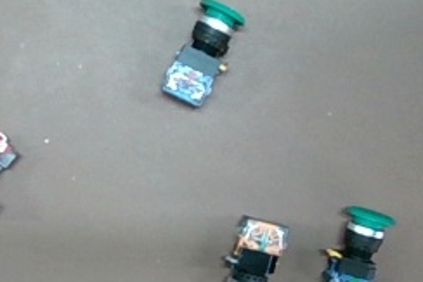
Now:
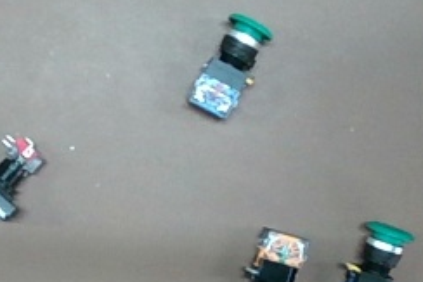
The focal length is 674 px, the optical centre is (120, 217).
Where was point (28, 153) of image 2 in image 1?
[1, 147]
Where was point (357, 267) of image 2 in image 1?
[339, 253]
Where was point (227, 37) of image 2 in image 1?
[199, 23]
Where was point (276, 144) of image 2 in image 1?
[253, 131]
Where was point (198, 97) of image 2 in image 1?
[171, 85]
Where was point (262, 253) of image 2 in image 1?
[241, 242]
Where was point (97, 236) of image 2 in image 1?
[75, 229]
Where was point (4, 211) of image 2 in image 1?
out of view
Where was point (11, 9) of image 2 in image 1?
out of view
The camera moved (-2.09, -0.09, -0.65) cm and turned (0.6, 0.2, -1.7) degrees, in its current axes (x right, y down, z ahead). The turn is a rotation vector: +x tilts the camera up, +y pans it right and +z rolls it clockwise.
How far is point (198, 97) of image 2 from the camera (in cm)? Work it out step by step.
In image 1: (171, 85)
Lens distortion: small
Without the rotation = (171, 85) rotated by (-0.6, -0.2, 1.7) degrees = (172, 94)
Parallax in x = 172 - 198 = -26 px
Pixels from centre = 172 - 120 = 52 px
Depth = (focal length · move right - pixels from centre · move ahead) / parallax = (674 · (-2.09) - 52 · (-0.65)) / (-26) = (-1408.66 - (-33.8)) / (-26) = -1374.86 / (-26) = 52.9 cm
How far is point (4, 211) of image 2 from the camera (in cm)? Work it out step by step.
In image 1: out of view, so can't triangulate
Depth by eye ≈ 53.1 cm
